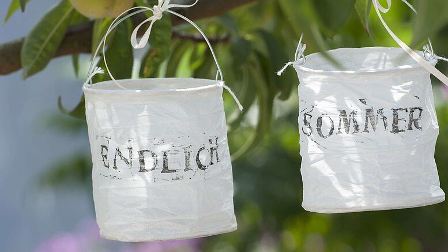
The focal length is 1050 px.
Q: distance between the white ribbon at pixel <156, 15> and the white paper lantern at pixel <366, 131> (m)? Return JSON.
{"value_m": 0.186}

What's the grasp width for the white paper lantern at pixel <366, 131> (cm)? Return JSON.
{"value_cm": 10.4}

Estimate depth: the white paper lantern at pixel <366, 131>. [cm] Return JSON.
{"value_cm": 79.2}

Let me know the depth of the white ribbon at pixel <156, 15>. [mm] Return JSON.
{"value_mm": 819}

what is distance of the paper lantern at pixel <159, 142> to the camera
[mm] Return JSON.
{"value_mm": 793}

